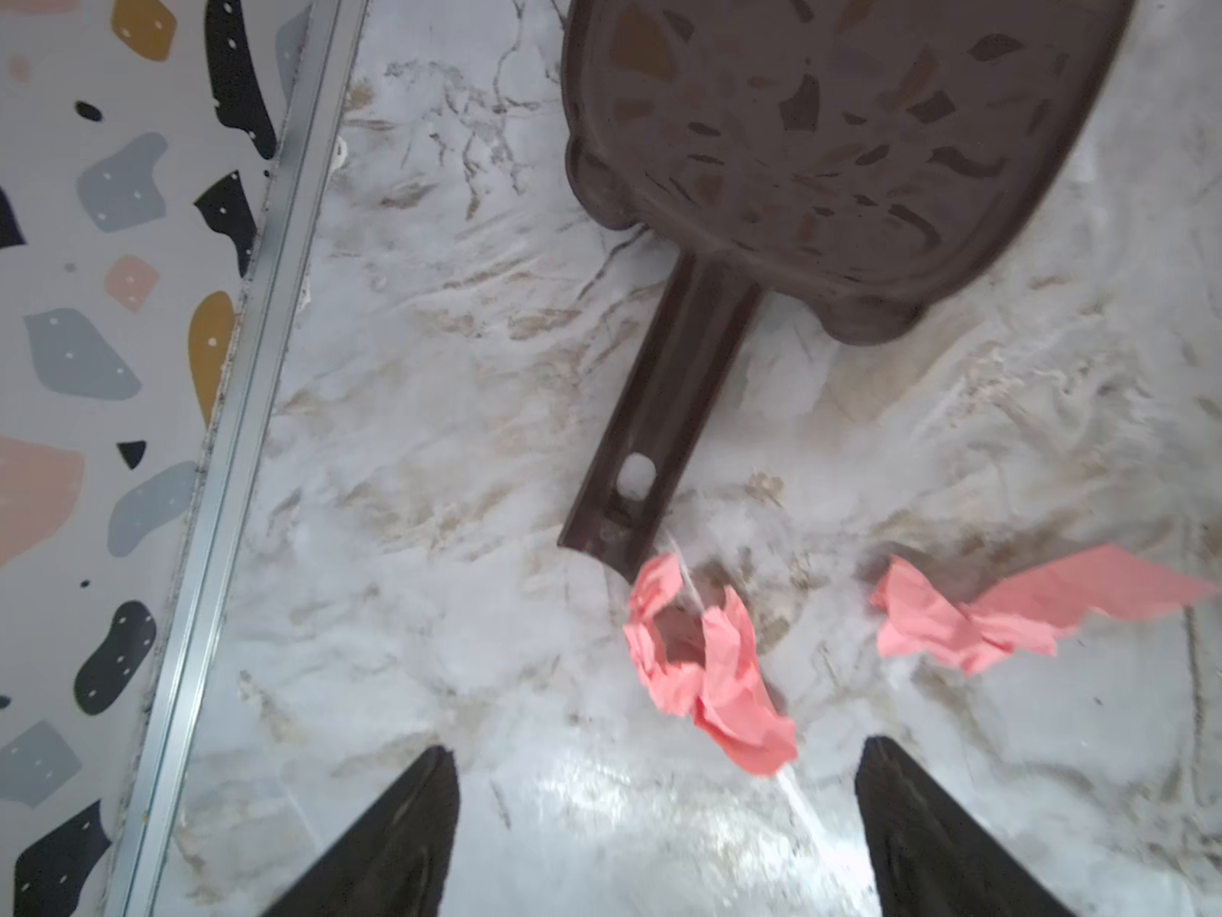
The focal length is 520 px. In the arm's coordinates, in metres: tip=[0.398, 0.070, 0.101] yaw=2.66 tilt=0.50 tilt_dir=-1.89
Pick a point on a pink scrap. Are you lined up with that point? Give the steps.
Pink scrap: at (706, 674)
Where the gripper would land: (671, 656)
Error right in the picture ≈ 0.012 m
Error up in the picture ≈ -0.005 m
Picture right, in the arm's axes = (cos(yaw), sin(yaw)) = (cos(2.66), sin(2.66)) = (-0.886, 0.463)
Picture up, in the arm's axes = (-sin(yaw), cos(yaw)) = (-0.463, -0.886)
Move = error right × picture right + error up × picture up = 0.012 × (-0.886, 0.463) + (-0.005) × (-0.463, -0.886) = (-0.008, 0.010) m
New position = tip + move = (0.398, 0.070) + (-0.008, 0.010) = (0.390, 0.080) m
Length of the move = √((-0.008)² + 0.010²) = 0.013 m
Lined up (within 0.02 m)? 0.013 < 0.02, so yes
